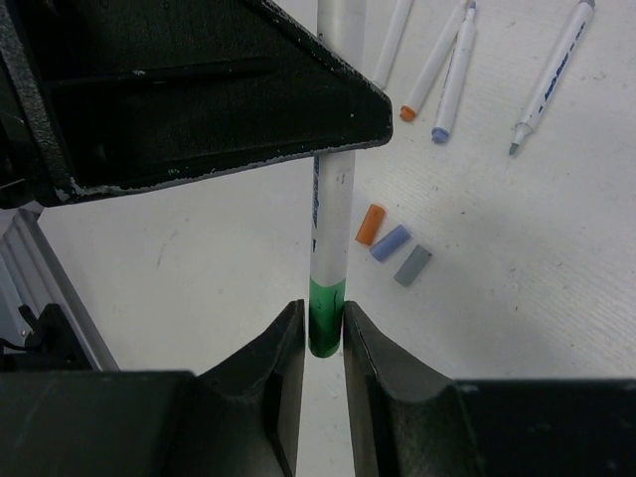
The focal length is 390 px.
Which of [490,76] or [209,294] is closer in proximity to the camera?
[490,76]

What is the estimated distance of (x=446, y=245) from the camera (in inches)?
10.73

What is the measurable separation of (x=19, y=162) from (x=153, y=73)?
0.105 ft

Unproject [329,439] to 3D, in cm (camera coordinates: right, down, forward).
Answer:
(0.2, 14.3, 28.5)

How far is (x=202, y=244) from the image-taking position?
0.387 meters

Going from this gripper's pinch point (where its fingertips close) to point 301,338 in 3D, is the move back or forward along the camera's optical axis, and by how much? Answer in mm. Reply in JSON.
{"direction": "back", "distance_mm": 18}

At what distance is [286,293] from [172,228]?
0.166 meters

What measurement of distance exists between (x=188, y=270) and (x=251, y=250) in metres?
0.081

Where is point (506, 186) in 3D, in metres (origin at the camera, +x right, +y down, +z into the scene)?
(0.121, -0.039, 0.262)

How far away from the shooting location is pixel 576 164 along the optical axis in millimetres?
244

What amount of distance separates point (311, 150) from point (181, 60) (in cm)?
3.7

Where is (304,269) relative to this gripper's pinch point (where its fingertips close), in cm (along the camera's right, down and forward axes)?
(-1.6, 0.3, 17.5)

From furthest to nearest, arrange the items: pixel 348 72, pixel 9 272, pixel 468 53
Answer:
pixel 9 272 → pixel 468 53 → pixel 348 72

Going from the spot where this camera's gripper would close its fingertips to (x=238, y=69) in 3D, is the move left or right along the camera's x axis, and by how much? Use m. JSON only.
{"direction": "left", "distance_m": 0.019}

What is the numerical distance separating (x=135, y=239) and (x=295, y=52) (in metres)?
0.406

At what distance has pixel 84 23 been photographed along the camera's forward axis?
8.1 cm

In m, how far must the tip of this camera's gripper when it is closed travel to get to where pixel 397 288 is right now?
0.145

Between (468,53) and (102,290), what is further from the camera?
(102,290)

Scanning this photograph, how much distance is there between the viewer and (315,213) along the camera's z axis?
0.122m

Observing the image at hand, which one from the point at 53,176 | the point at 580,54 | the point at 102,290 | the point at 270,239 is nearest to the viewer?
the point at 53,176

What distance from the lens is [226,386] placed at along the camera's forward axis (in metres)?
0.070

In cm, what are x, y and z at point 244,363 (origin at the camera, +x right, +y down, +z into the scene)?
(-1.8, 2.6, 8.6)

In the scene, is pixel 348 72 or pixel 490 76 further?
pixel 490 76

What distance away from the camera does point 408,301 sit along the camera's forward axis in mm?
278

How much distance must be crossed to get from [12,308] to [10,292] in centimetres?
2.8

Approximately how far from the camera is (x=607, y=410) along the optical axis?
3.2 cm

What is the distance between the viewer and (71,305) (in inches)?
18.52
